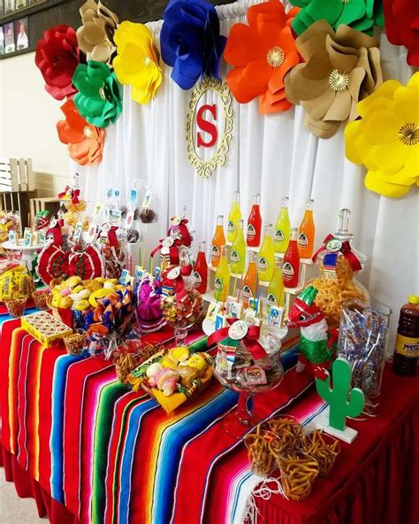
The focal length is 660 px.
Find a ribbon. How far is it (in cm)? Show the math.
Position in the image: (246, 340)
Edges: (214, 332), (262, 346)
Span in the image = √((262 − 214)² + (346 − 332)²) = 50 px
Real span ≈ 15.4 cm
Depth = focal length × real span ÷ span in the image = 660 × 15.4 ÷ 50 = 203.3 cm
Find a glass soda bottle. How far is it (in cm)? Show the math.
Position in the image: (307, 232)
Edges: (304, 258), (309, 199)
Span in the image = √((309 − 304)² + (258 − 199)²) = 59 px
Real span ≈ 23.9 cm
Depth = focal length × real span ÷ span in the image = 660 × 23.9 ÷ 59 = 267.4 cm
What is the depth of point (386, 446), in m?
2.084
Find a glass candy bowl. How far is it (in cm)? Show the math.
Position in the image: (247, 379)
Edges: (234, 436), (262, 335)
Span in the image = √((262 − 234)² + (436 − 335)²) = 105 px
Real span ≈ 32.6 cm
Depth = focal length × real span ÷ span in the image = 660 × 32.6 ÷ 105 = 204.9 cm
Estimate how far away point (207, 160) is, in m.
3.184
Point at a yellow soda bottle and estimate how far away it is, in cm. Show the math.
Position in the image: (266, 256)
Edges: (264, 281), (269, 224)
Span in the image = √((269 − 264)² + (281 − 224)²) = 57 px
Real span ≈ 23.3 cm
Depth = focal length × real span ÷ span in the image = 660 × 23.3 ÷ 57 = 269.8 cm
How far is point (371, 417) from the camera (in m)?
2.153
